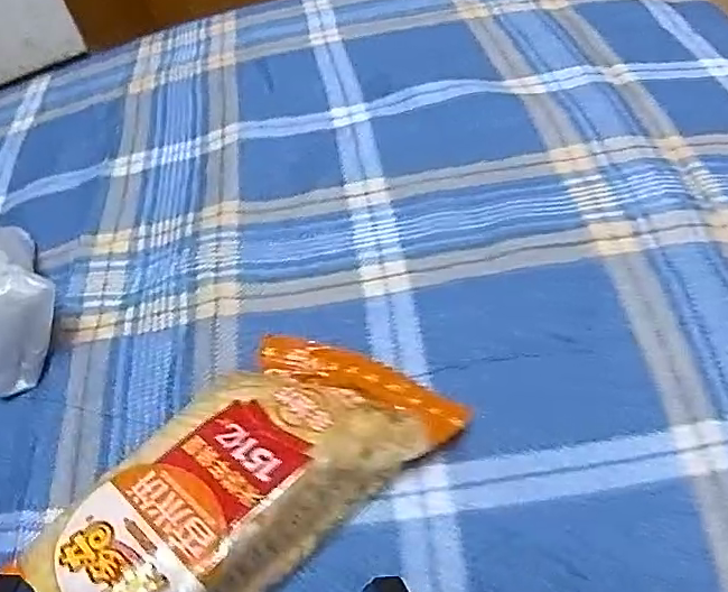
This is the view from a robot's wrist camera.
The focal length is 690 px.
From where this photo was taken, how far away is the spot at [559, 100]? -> Close to 0.234m.
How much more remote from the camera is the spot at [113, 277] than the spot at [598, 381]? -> That's about 0.051m.
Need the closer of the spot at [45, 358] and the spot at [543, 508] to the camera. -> That would be the spot at [543, 508].
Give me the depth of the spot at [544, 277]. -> Maybe 0.180m.
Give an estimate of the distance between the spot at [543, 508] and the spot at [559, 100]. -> Looks like 0.151m.
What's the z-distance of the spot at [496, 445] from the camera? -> 0.150m.
